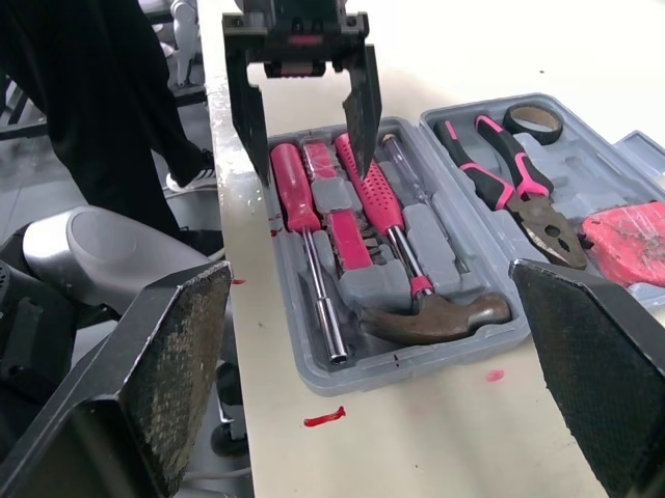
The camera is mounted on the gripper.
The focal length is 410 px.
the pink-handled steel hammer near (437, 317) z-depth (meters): 0.198
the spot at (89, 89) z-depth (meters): 0.819
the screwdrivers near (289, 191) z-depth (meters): 0.264
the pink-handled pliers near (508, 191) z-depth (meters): 0.254
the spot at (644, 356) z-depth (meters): 0.060
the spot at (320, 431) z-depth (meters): 0.192
